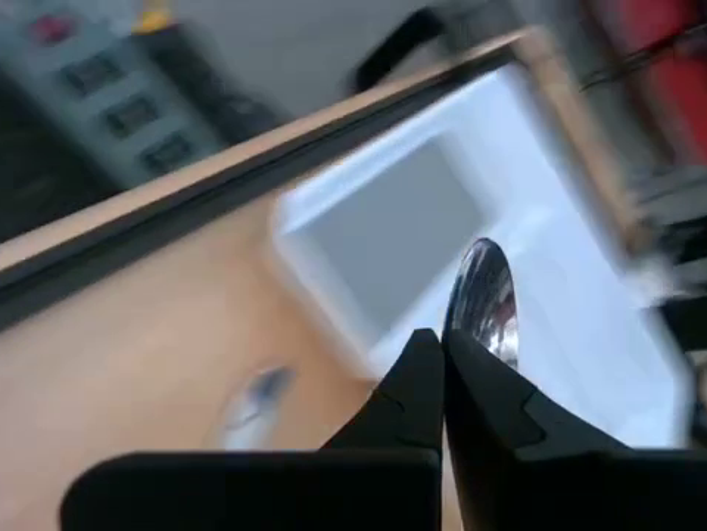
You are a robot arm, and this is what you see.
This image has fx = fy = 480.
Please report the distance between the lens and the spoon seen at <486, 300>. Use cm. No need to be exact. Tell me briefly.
Its depth is about 12 centimeters.

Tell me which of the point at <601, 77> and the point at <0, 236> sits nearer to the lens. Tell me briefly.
The point at <0, 236>, by the look of it.

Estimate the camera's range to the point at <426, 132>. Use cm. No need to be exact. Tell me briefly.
Estimated at 41 centimeters.

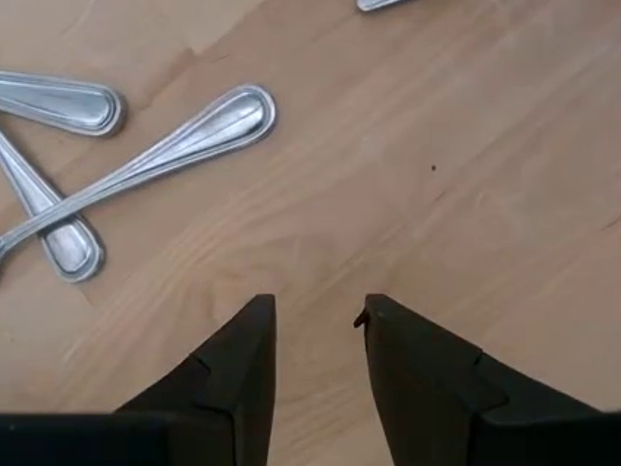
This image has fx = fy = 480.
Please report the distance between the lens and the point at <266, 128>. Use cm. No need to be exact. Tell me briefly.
Its depth is about 17 centimeters.

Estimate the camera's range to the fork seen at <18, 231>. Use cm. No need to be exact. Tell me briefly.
Estimated at 17 centimeters.

